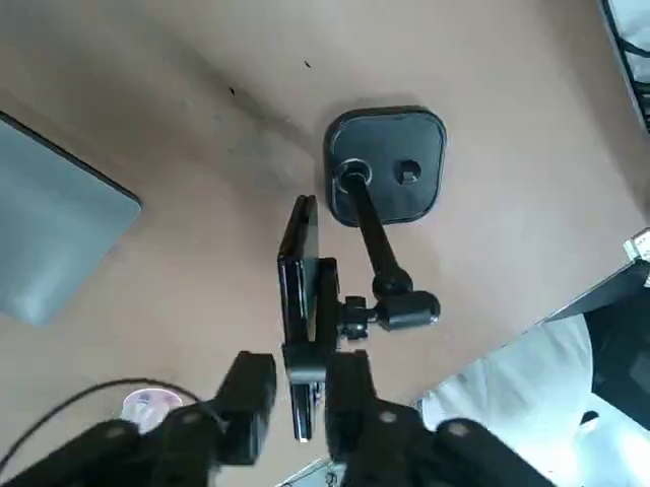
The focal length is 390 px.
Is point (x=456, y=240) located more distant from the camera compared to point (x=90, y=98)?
yes
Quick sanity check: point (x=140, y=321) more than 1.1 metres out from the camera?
no
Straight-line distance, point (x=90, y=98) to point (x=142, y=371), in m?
0.365
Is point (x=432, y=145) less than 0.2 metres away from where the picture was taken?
no
